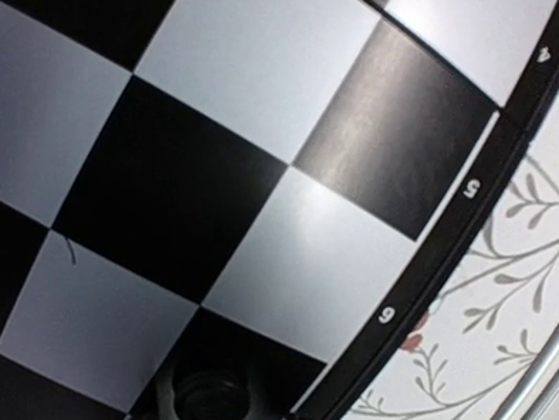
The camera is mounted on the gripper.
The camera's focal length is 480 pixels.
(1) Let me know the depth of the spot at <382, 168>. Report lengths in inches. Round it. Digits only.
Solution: 4
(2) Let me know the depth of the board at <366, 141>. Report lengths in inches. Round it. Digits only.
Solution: 3
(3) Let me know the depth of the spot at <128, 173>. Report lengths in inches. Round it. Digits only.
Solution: 3
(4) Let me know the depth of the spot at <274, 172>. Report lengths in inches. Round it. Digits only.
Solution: 3
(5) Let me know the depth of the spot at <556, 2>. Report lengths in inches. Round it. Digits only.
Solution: 3
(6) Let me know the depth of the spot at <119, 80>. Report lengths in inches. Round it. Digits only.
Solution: 3
